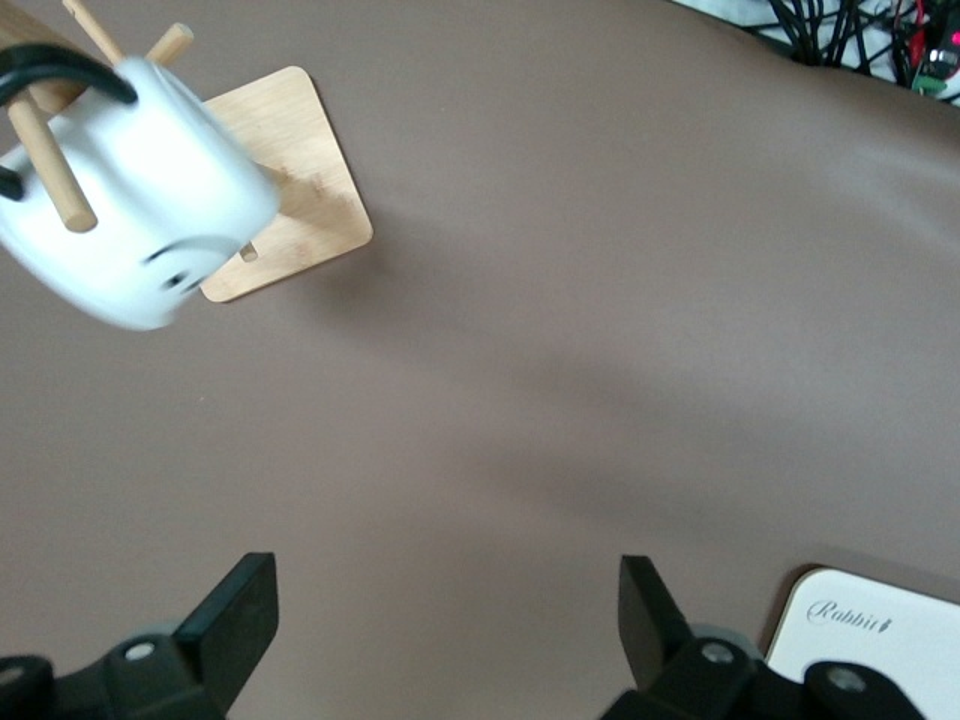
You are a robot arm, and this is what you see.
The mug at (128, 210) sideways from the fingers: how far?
Left by 13.3 cm
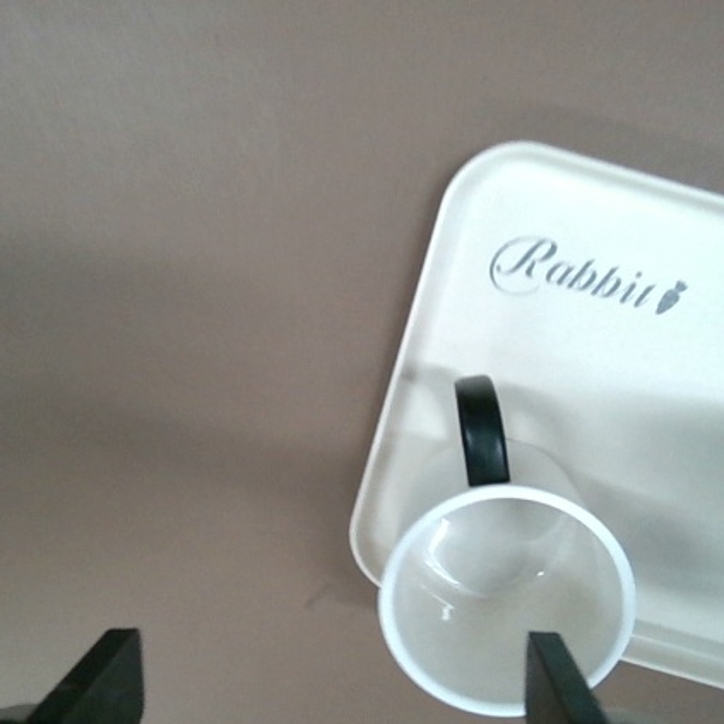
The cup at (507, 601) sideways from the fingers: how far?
Right by 7.6 cm
